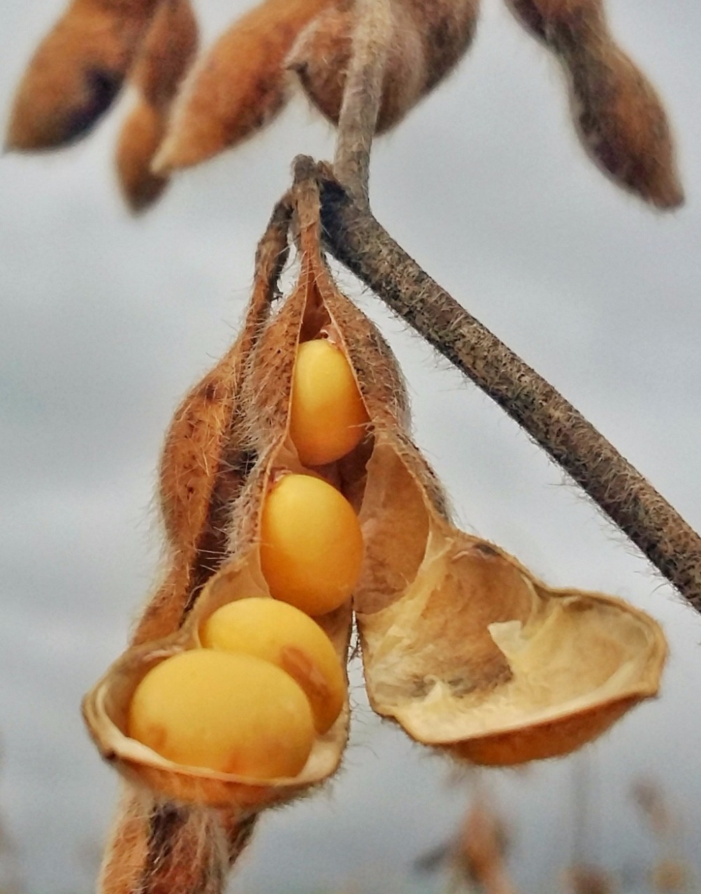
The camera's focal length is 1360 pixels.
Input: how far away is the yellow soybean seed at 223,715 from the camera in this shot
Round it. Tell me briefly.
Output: Approximately 2 inches.
